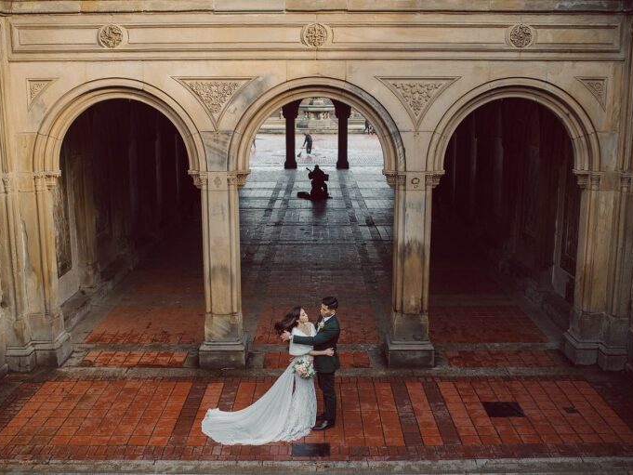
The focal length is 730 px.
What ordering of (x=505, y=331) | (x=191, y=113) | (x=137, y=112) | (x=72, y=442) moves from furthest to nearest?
(x=137, y=112), (x=505, y=331), (x=191, y=113), (x=72, y=442)

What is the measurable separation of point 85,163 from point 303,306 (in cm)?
438

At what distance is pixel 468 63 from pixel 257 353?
4906mm

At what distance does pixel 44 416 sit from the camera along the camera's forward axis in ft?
28.2

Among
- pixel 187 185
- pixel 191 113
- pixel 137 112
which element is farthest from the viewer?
pixel 187 185

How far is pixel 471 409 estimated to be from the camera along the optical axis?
28.8 feet

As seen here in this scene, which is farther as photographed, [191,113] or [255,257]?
[255,257]

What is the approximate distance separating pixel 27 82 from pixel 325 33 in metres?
3.87

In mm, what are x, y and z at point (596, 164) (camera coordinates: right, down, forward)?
(3668, -950, 9604)

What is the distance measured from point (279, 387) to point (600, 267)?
15.6 feet

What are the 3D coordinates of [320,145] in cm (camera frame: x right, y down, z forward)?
(20, -507, 4031)

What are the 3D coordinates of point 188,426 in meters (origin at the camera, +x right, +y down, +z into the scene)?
(-1.47, 2.16, 8.40)

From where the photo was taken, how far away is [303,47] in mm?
9273

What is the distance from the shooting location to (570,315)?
34.7 feet

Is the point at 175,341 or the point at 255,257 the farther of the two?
the point at 255,257

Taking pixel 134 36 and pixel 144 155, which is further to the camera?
pixel 144 155

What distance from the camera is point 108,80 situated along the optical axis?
9366 millimetres

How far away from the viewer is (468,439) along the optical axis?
26.5 feet

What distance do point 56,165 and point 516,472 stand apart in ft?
22.5

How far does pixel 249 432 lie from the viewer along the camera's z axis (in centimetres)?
805

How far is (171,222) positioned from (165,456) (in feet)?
36.6

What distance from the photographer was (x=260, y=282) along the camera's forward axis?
13984 mm

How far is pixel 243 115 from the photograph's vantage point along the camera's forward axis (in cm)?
948
